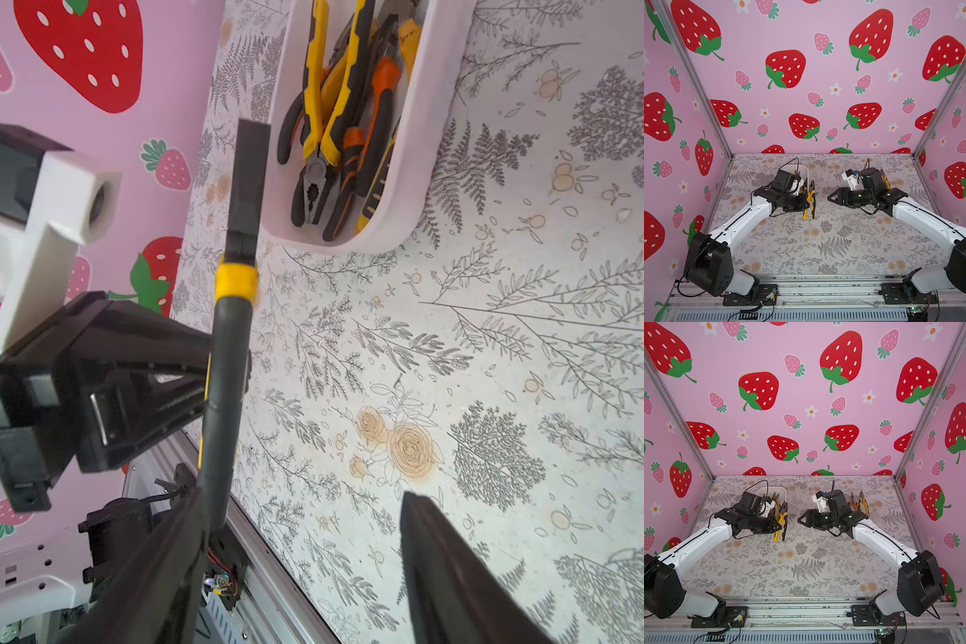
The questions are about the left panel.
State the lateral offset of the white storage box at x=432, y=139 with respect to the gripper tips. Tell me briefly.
Approximately 0.096 m right.
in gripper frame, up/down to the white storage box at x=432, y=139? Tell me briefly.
0.078 m up.
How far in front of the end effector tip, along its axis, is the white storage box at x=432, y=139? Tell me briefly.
0.230 m.
